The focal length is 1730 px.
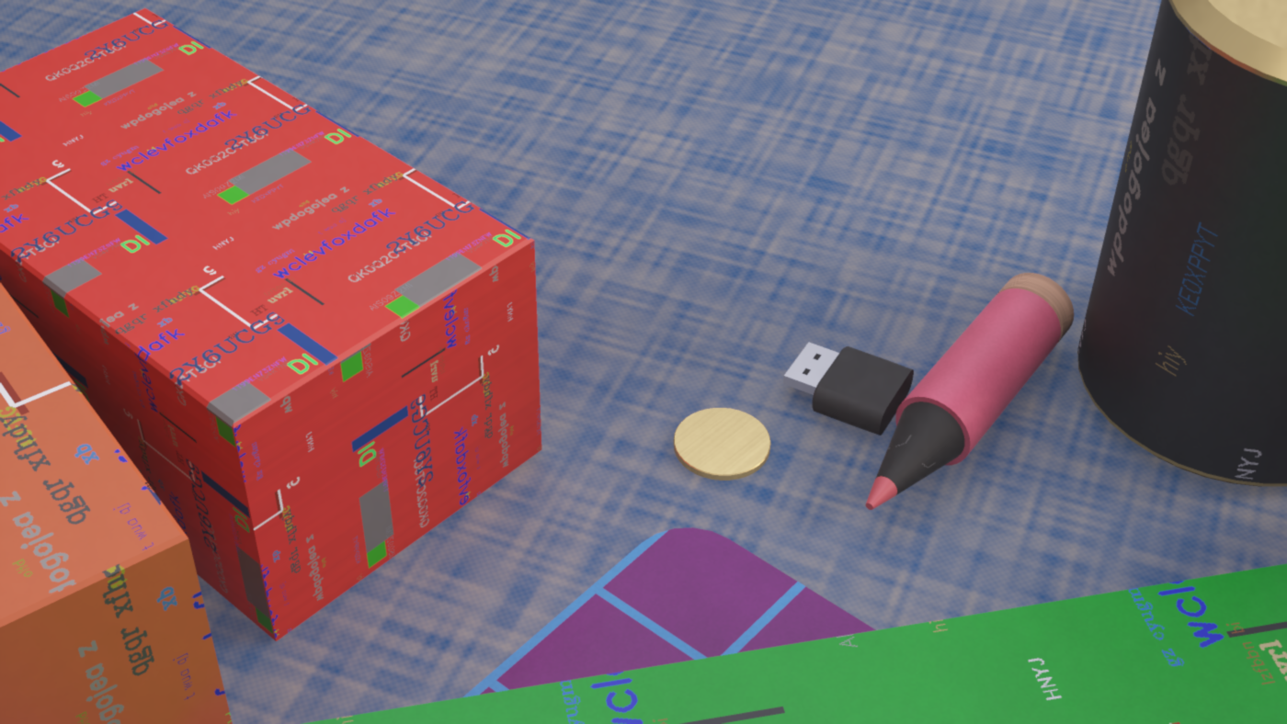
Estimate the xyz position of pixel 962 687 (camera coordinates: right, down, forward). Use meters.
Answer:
(0.059, 0.060, 0.317)

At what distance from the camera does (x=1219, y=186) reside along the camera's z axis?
1.144 ft

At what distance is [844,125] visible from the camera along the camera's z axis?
19.80 inches

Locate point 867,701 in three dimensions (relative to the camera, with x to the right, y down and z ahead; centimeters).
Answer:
(4.1, 6.2, 31.5)

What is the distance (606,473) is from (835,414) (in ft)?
0.184

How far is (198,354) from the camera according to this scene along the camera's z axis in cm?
33.0

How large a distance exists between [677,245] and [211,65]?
0.129 m

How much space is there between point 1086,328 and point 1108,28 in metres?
0.170

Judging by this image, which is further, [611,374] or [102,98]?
[611,374]

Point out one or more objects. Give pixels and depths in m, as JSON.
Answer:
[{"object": "plug", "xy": [850, 385], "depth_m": 0.406}, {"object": "box", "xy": [263, 310], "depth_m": 0.340}]

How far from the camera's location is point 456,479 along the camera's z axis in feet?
1.242

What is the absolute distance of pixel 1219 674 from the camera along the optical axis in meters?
0.320

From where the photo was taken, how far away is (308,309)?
1.116 feet

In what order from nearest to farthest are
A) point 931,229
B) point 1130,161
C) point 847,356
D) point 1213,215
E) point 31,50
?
point 1213,215 → point 1130,161 → point 847,356 → point 931,229 → point 31,50

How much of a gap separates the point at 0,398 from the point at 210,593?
7.8cm

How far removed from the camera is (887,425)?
40.8cm

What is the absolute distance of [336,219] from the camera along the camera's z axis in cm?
36.2

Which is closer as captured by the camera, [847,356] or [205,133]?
[205,133]
